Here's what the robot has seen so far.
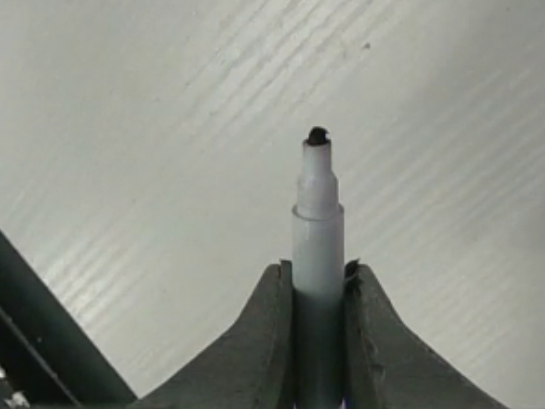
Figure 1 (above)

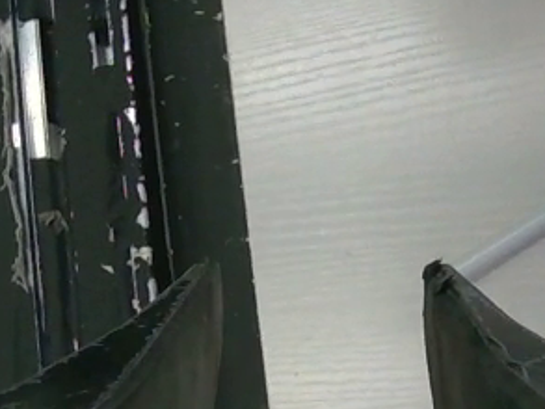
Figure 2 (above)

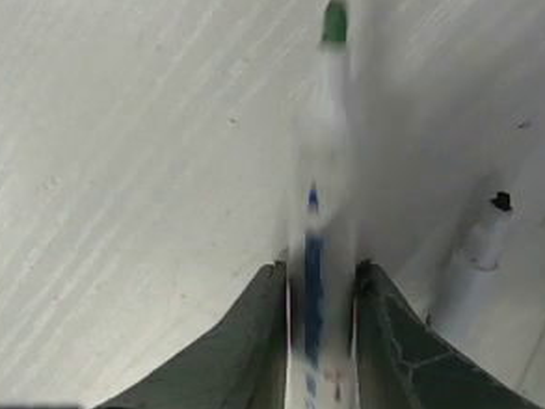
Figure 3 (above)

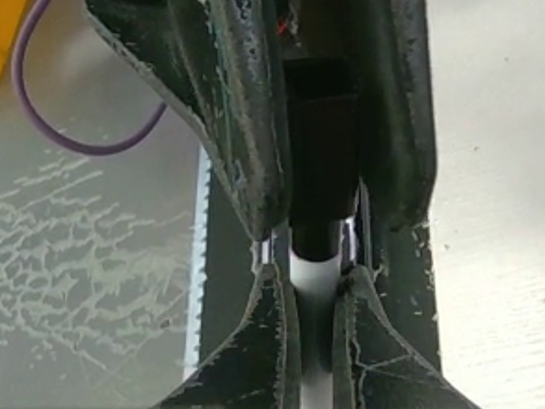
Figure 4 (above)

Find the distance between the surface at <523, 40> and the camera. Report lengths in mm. 415
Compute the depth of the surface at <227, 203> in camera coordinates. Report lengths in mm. 501
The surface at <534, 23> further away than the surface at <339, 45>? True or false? true
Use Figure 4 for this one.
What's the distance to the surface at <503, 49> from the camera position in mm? 421
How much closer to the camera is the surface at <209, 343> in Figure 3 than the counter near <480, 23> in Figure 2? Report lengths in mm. 197
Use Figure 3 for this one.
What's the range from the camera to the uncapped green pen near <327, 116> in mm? 130
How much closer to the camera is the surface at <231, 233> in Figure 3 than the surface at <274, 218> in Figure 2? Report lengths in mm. 171
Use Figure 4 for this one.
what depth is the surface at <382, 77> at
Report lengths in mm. 103
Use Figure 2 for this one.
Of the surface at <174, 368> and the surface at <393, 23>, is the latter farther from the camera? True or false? true
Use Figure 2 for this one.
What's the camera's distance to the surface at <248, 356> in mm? 335
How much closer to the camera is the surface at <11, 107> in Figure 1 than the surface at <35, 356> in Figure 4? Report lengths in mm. 278
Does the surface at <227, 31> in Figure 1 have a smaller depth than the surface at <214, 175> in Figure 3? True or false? false
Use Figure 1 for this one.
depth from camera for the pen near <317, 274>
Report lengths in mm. 125
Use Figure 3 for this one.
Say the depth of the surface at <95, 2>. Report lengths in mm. 133
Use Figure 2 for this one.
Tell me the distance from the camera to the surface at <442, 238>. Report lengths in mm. 298
